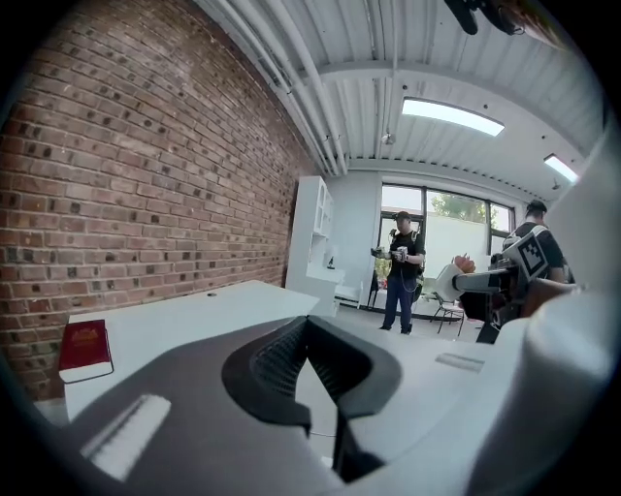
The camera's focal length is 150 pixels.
Is the separation between pixel <295, 280> and the camera under 10 ft? Format: JSON Answer: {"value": true}
Does pixel <212, 223> sit beyond the 1 ft mark from the camera? Format: JSON Answer: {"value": true}
Which one is deeper in the image, pixel <350, 310> or pixel <241, 215>? Format: JSON Answer: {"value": "pixel <350, 310>"}
In this picture, how far from the camera is pixel <426, 308>? I need it in feet. Format: JSON Answer: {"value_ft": 7.6}
Work out how far pixel <350, 310> is from pixel <426, 308>. I need it in feet. Format: JSON Answer: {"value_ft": 5.1}
Can you tell if pixel <267, 229> is more than 2 ft away from the camera? Format: JSON Answer: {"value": true}
